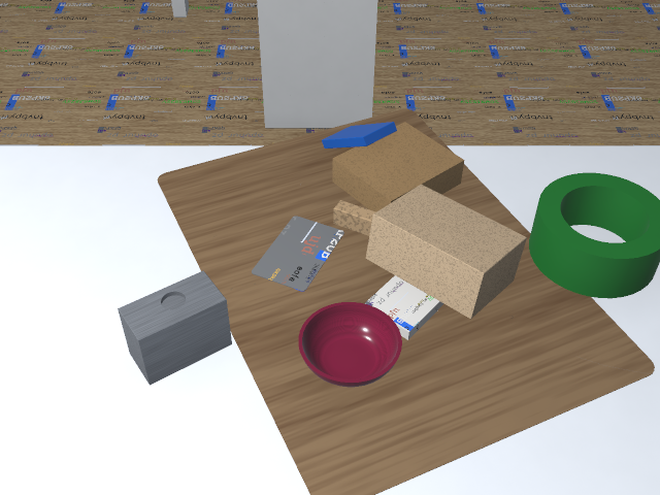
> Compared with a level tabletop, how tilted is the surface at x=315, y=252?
0°
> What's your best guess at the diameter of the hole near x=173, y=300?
1.9 cm
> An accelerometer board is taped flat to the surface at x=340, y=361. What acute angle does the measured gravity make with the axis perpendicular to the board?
0°
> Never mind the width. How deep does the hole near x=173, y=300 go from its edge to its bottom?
0.4 cm
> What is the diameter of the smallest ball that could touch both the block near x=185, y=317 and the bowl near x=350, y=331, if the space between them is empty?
5.7 cm
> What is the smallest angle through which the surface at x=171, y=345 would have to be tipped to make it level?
90°
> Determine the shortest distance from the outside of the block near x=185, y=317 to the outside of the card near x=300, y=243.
5.8 cm
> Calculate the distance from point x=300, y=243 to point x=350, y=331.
11.9 cm
